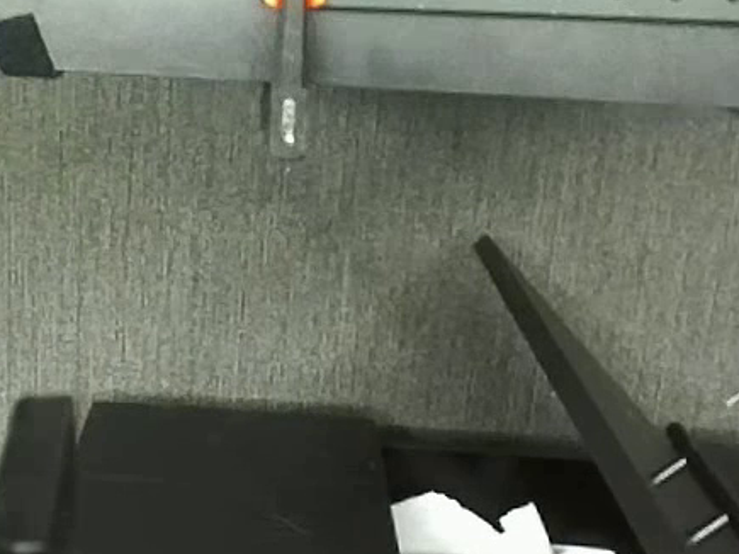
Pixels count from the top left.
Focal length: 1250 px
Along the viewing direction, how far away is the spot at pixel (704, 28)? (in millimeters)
about 629 mm

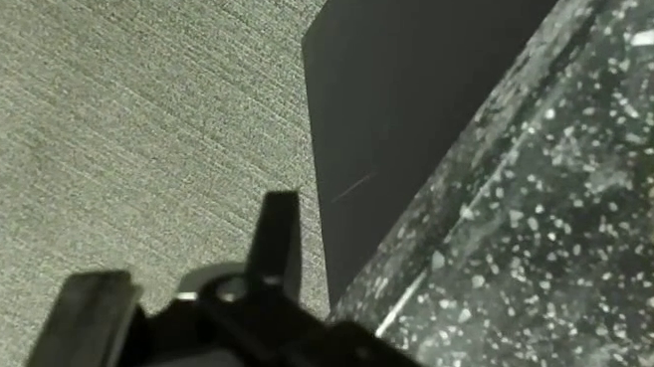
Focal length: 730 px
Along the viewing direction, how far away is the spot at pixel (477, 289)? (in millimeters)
about 178 mm

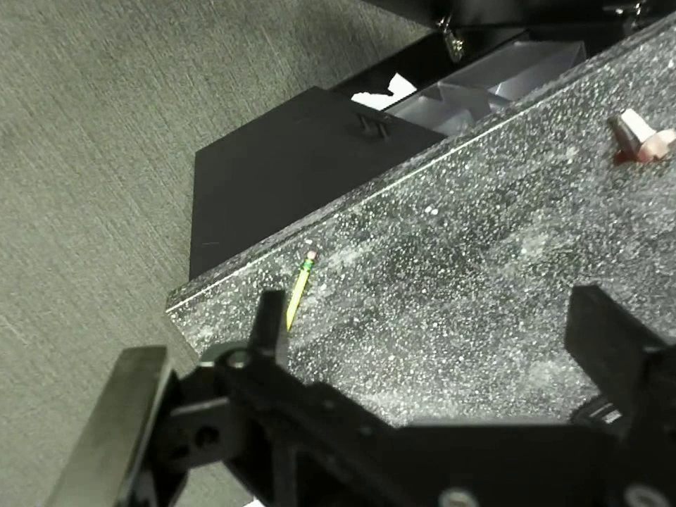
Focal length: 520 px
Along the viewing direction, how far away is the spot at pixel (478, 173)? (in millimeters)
about 472 mm

